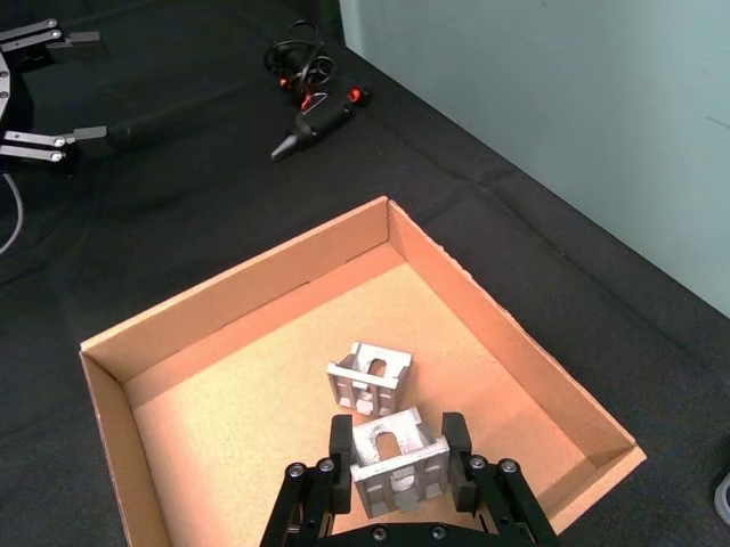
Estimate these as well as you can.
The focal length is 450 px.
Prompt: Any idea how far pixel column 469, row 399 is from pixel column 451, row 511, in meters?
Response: 0.061 m.

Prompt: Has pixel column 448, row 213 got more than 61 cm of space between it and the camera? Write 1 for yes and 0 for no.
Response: 0

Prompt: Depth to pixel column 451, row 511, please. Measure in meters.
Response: 0.218 m.

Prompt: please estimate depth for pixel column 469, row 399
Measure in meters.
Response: 0.257 m.

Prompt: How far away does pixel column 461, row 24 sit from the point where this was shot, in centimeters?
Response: 71.8 cm.

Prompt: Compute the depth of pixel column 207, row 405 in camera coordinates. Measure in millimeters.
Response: 261 mm.

